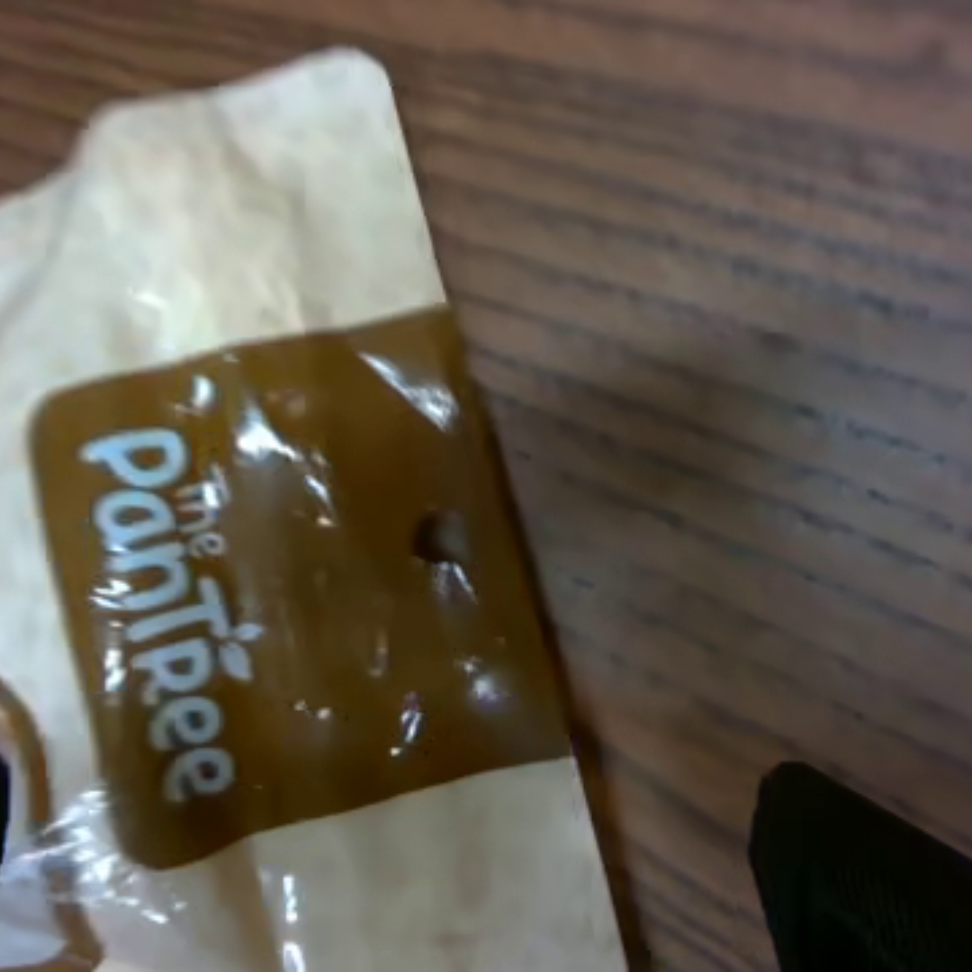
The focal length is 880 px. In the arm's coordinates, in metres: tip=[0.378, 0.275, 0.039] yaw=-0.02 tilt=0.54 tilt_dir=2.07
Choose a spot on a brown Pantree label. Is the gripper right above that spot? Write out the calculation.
Brown Pantree label: at (298, 581)
Where the gripper would land: (451, 726)
Offset right in the image ≈ -0.021 m
Offset up in the image ≈ 0.022 m
Image right, in the arm's axes = (cos(yaw), sin(yaw)) = (cos(-0.02), sin(-0.02)) = (1.000, -0.020)
Image up, in the arm's axes = (-sin(yaw), cos(yaw)) = (0.020, 1.000)
Move = offset right × image right + offset up × image up = -0.021 × (1.000, -0.020) + 0.022 × (0.020, 1.000) = (-0.021, 0.022) m
Target = tip + move = (0.378, 0.275) + (-0.021, 0.022) = (0.357, 0.297) m
Length of the move = √((-0.021)² + 0.022²) = 0.030 m
Lined up (within 0.02 m)? 0.030 ≥ 0.02, so no
